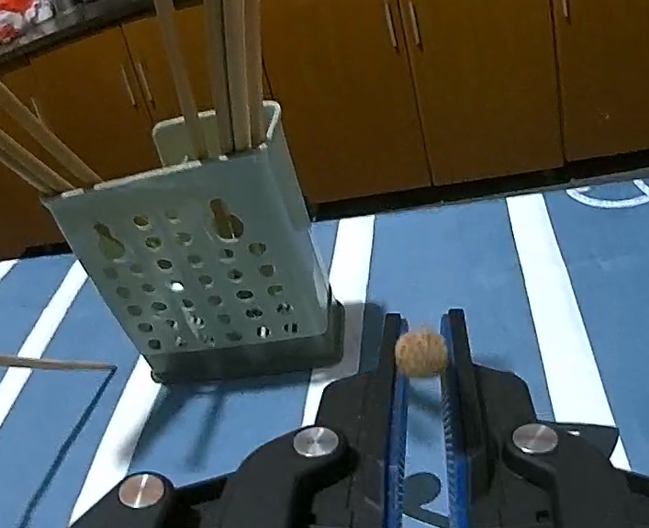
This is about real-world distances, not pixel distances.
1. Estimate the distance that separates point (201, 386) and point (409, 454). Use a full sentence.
In the real scene, point (201, 386) and point (409, 454) are separated by 0.141 meters, point to point.
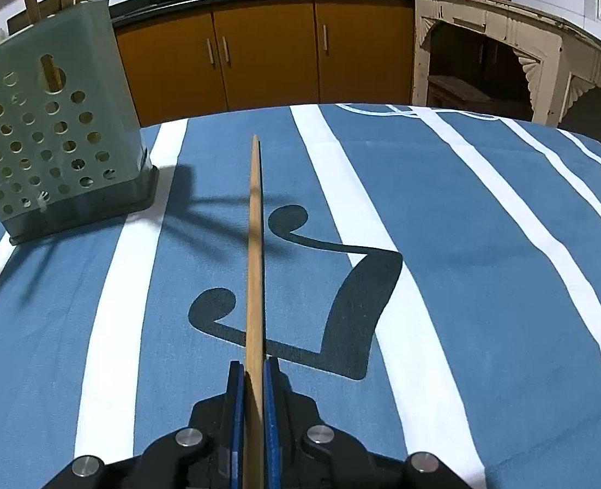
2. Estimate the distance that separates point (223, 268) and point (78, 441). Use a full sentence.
In the real scene, point (223, 268) and point (78, 441) are separated by 0.108 meters, point to point.
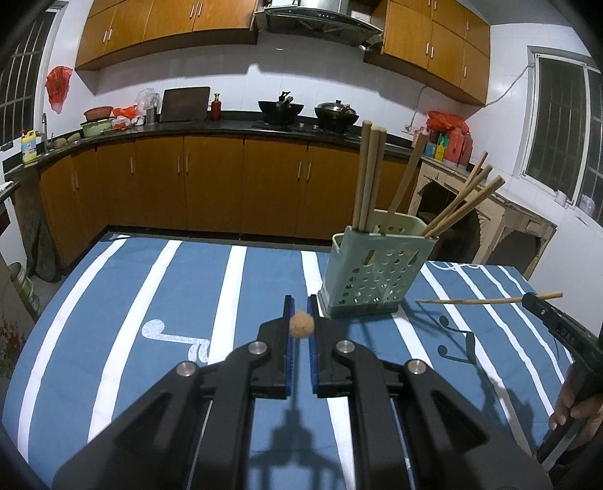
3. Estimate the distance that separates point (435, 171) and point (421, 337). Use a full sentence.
In the real scene, point (435, 171) and point (421, 337) are separated by 1.235 meters, point to point.
